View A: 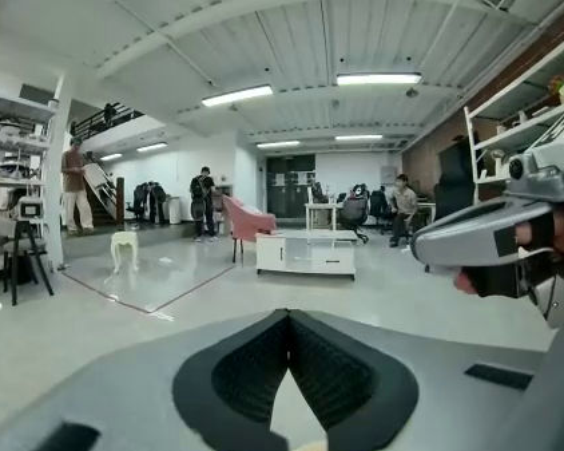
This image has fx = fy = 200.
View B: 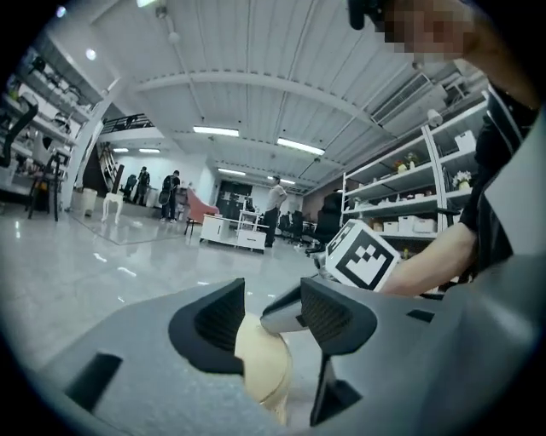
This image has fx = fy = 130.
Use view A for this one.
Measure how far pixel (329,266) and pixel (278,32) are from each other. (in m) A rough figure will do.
Around 2.8 m
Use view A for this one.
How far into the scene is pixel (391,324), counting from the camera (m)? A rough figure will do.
Around 1.1 m
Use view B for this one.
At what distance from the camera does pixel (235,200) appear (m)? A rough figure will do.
Around 5.0 m
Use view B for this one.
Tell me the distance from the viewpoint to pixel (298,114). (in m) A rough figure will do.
Around 2.4 m
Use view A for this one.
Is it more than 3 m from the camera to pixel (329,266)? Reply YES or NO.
NO
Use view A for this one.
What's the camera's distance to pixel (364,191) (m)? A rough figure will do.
Around 3.9 m
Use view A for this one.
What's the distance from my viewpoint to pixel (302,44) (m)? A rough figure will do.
Around 2.1 m
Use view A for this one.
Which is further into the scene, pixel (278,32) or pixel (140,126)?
Pixel (140,126)
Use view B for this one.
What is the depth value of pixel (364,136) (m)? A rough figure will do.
Around 2.5 m
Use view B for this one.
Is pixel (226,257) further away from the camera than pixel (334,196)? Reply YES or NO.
NO
